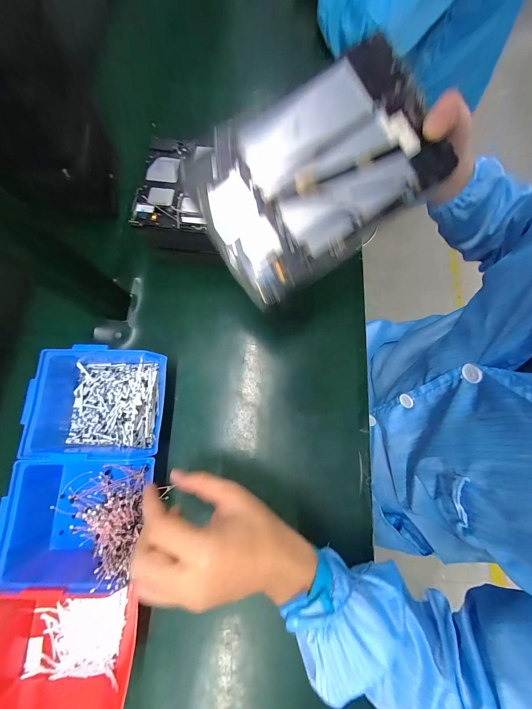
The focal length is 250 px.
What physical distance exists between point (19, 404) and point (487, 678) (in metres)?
1.219

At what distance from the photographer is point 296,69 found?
56.5 centimetres

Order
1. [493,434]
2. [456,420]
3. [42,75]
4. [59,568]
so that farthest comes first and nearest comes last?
[42,75]
[59,568]
[456,420]
[493,434]

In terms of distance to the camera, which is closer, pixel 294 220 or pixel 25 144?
pixel 294 220

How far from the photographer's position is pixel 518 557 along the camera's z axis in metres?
0.174

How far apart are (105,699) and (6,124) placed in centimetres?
61.5

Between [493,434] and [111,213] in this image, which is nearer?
[493,434]

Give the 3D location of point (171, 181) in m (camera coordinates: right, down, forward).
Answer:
(-0.130, -0.237, 0.349)

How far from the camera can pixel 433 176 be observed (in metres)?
0.249

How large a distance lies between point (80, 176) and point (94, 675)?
23.60 inches

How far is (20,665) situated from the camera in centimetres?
28.5

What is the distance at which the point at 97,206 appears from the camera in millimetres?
392

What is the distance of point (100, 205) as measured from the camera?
15.45 inches

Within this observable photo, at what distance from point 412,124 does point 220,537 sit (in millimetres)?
404

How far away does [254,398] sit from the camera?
13.83 inches

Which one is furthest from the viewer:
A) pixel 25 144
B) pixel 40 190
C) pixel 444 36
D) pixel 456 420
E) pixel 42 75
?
pixel 444 36

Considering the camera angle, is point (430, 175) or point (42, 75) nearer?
point (430, 175)

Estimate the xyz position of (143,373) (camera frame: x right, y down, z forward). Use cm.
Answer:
(-16.3, 2.6, 34.0)

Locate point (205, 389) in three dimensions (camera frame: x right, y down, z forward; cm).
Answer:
(-8.5, 5.0, 36.0)

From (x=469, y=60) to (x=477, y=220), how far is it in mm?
490

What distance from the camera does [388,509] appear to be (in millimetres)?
428

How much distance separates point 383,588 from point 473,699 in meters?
0.079

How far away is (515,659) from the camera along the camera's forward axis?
0.178 meters
